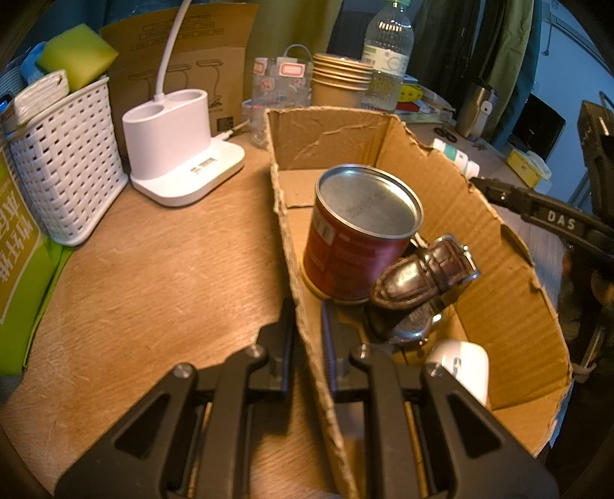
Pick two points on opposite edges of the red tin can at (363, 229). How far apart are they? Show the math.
Real span ≈ 7.6 cm
Opposite edges: (351, 301), (375, 168)
Span in the image = √((375 - 351)² + (301 - 168)²) = 135 px
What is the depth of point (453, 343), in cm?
10.5
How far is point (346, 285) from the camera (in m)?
0.119
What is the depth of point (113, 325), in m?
0.105
